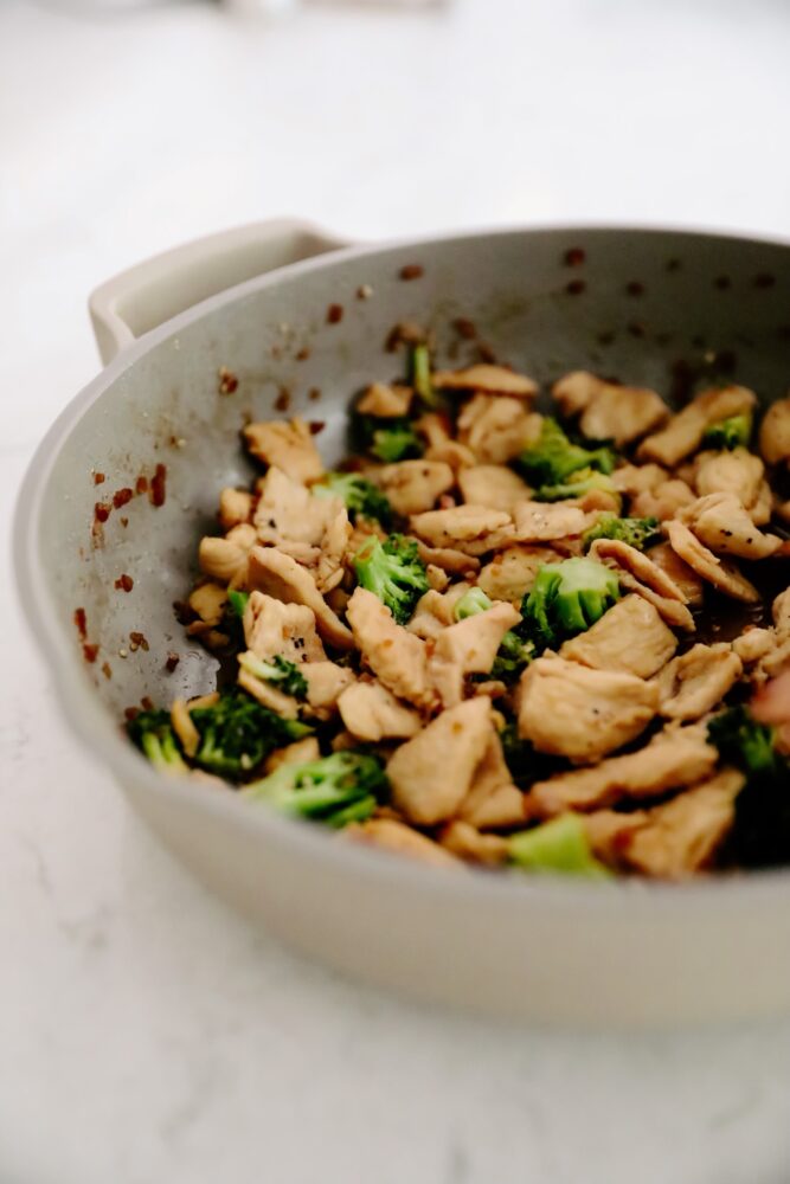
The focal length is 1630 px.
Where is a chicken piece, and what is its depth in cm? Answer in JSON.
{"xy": [628, 774], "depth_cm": 35.6}
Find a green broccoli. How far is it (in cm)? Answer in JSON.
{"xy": [325, 787], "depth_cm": 35.4}
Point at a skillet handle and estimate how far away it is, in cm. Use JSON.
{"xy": [197, 277], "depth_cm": 43.7}
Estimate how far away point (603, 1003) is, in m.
0.309
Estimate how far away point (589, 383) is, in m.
0.484
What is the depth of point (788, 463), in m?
0.468
